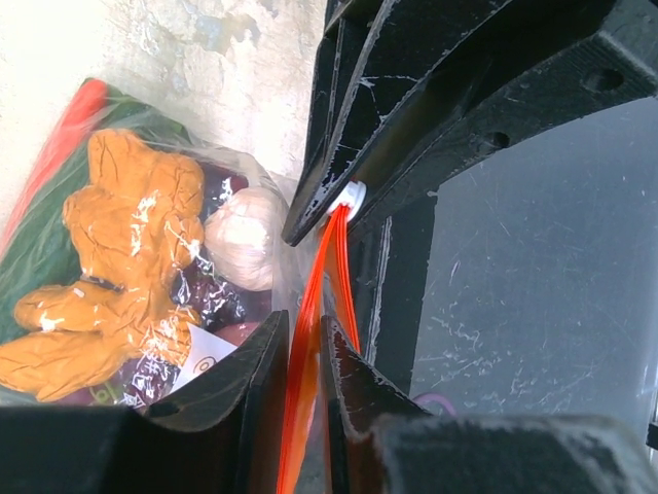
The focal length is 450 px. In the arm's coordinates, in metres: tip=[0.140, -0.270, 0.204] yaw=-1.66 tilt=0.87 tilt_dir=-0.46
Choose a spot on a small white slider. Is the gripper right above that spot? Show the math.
Small white slider: at (352, 196)
Going straight down, the gripper lands at: (304, 322)
Gap right in the picture ≈ 0.015 m
Gap up in the picture ≈ 0.042 m
Picture right, in the arm's axes = (cos(yaw), sin(yaw)) = (cos(-1.66), sin(-1.66)) = (-0.089, -0.996)
Picture up, in the arm's axes = (-sin(yaw), cos(yaw)) = (0.996, -0.089)
Move = gap right × picture right + gap up × picture up = 0.015 × (-0.089, -0.996) + 0.042 × (0.996, -0.089) = (0.040, -0.019) m
New position = tip + move = (0.140, -0.270) + (0.040, -0.019) = (0.180, -0.289) m
Distance to move = √(0.040² + (-0.019)²) = 0.044 m
Lined up (within 0.02 m)? 0.044 ≥ 0.02, so no
